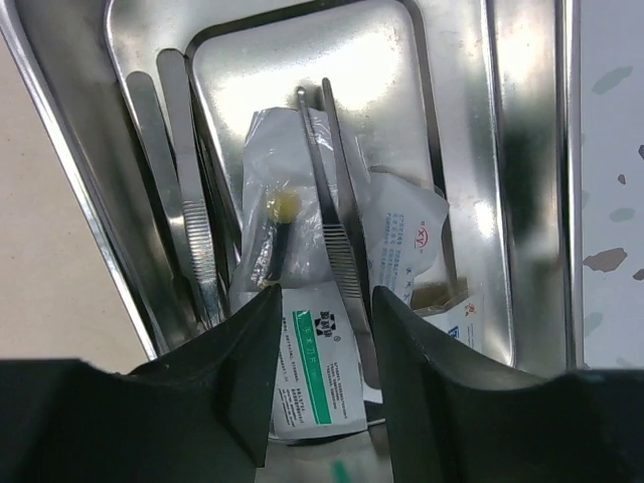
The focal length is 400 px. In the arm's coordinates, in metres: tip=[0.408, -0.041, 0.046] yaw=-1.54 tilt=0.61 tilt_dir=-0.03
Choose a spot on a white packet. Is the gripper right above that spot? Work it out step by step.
White packet: pixel (318, 403)
Going straight down, the gripper lands at: (325, 282)
Gap right in the picture ≈ -0.003 m
Gap up in the picture ≈ -0.066 m
Picture right, in the arm's axes = (cos(yaw), sin(yaw)) = (cos(-1.54), sin(-1.54)) = (0.031, -1.000)
Picture up, in the arm's axes = (-sin(yaw), cos(yaw)) = (1.000, 0.031)
Move = gap right · picture right + gap up · picture up = -0.003 · (0.031, -1.000) + (-0.066) · (1.000, 0.031) = (-0.066, 0.001) m
Goal = tip + move = (0.408, -0.041) + (-0.066, 0.001) = (0.342, -0.040) m
Distance to move = √((-0.066)² + 0.001²) = 0.066 m
Lined up (within 0.02 m)? 0.066 ≥ 0.02, so no
